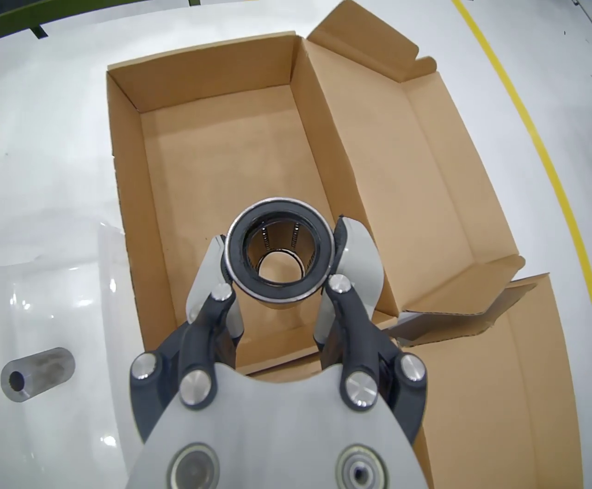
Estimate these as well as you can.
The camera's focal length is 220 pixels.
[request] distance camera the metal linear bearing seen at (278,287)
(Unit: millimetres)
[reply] About 102 millimetres.
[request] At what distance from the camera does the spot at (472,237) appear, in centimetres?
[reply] 30.6 centimetres.
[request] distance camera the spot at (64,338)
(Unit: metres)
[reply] Roughly 0.227 metres.
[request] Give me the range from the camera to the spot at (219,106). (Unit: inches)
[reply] Close to 11.2 inches.
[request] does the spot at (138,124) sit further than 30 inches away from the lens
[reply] Nope
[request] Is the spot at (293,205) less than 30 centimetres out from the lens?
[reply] Yep
